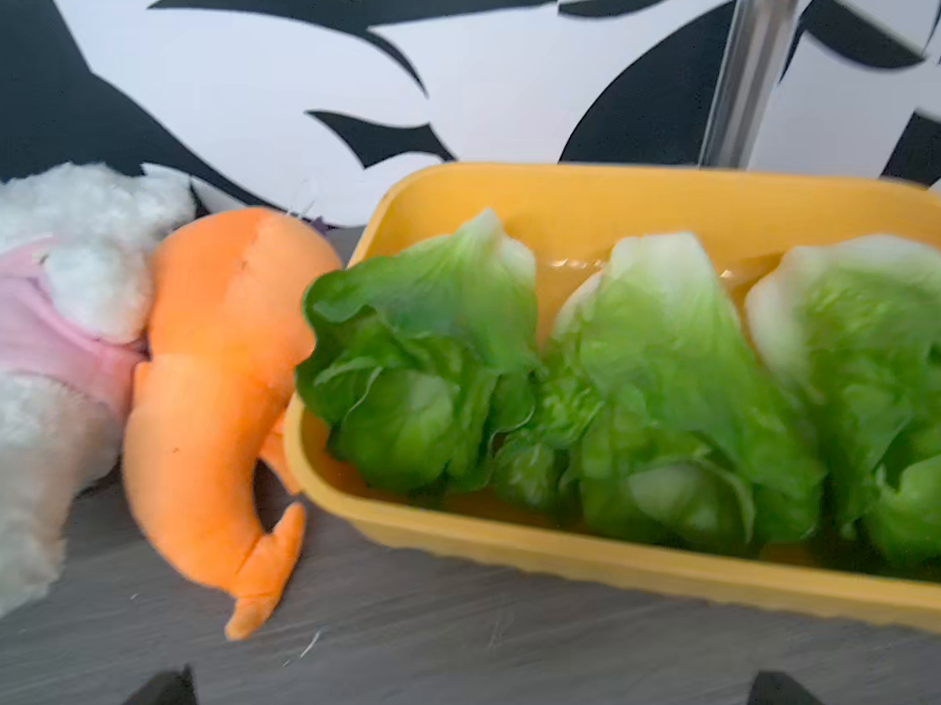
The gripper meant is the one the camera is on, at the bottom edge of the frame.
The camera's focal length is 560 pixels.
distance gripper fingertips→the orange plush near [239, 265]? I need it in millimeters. 268 mm.
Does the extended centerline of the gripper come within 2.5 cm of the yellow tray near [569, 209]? No.
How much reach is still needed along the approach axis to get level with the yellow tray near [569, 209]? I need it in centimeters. 31.9 cm.
